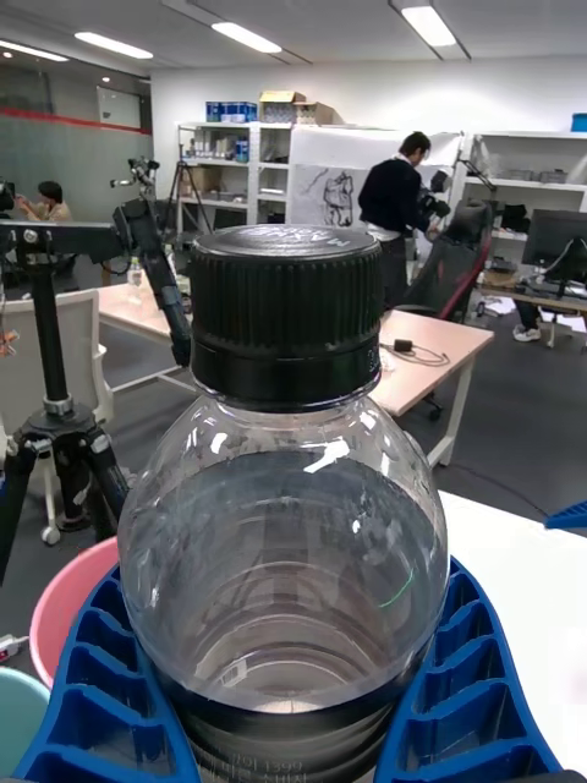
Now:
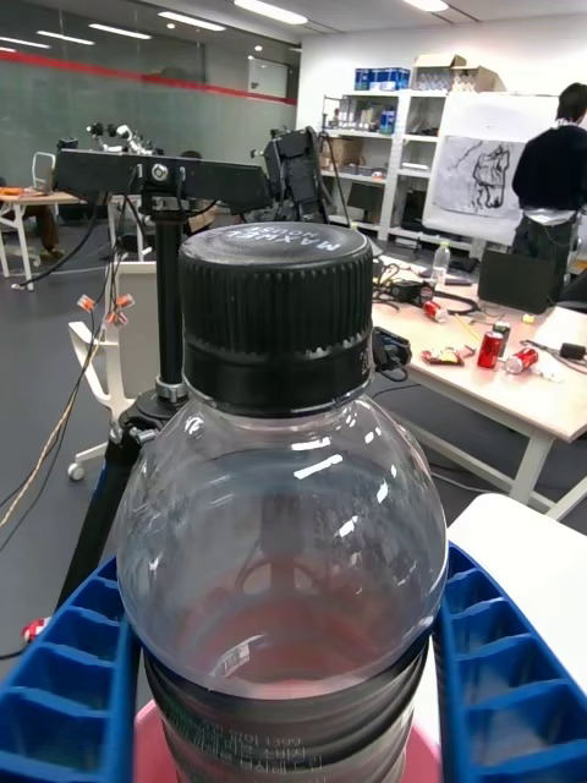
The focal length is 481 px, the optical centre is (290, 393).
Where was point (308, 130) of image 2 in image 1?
[145, 196]
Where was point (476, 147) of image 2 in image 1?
[323, 173]
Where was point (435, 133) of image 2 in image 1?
[286, 161]
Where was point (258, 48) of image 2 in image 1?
[106, 79]
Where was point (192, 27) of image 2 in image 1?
[31, 56]
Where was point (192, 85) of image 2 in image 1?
[38, 115]
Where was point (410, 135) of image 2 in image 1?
[264, 163]
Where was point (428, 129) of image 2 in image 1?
[280, 157]
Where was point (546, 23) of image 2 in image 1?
[367, 68]
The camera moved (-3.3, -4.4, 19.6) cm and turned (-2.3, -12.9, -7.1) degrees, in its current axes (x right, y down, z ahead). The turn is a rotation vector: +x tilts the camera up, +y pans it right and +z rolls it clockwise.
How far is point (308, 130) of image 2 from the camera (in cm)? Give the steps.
Same point in image 1: (145, 196)
Lens distortion: small
Without the rotation = (145, 196) rotated by (2.3, 12.9, 7.1) degrees = (281, 171)
Disparity in y = 171 - 130 = 41 px
Pixels from centre = 171 - 393 = -222 px
Depth = (focal length * move down - pixels from centre * move ahead) / disparity = (481 * (-4.4) - (-222) * 19.6) / 41 = (-2116.4 - (-4351.2)) / 41 = 2234.8 / 41 = 54.5 cm
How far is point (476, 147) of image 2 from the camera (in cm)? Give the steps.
Same point in image 1: (323, 173)
Lens distortion: small
Without the rotation = (323, 173) rotated by (2.3, 12.9, 7.1) degrees = (468, 151)
Disparity in x = 468 - 476 = -8 px, too small to triangulate
Depth: about 538.4 cm
